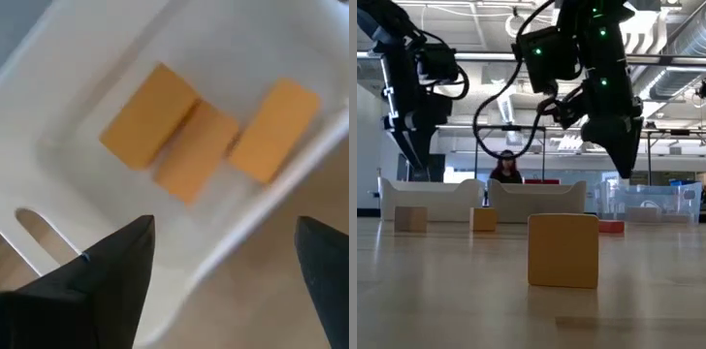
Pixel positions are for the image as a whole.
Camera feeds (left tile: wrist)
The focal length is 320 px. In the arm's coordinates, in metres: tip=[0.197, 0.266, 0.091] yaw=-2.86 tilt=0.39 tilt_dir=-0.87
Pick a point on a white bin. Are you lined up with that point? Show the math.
White bin: pixel (17, 126)
Spot straight below the gripper: (243, 208)
Gap right in the picture ≈ -0.127 m
Gap up in the picture ≈ 0.050 m
Picture right, in the arm's axes = (cos(yaw), sin(yaw)) = (cos(-2.86), sin(-2.86)) = (-0.961, -0.278)
Picture up, in the arm's axes = (-sin(yaw), cos(yaw)) = (0.278, -0.961)
Move = gap right × picture right + gap up × picture up = -0.127 × (-0.961, -0.278) + 0.050 × (0.278, -0.961) = (0.136, -0.013) m
Target = tip + move = (0.197, 0.266) + (0.136, -0.013) = (0.333, 0.253) m
Distance to move = √(0.136² + (-0.013)²) = 0.137 m
Lined up (within 0.02 m)? 0.137 ≥ 0.02, so no
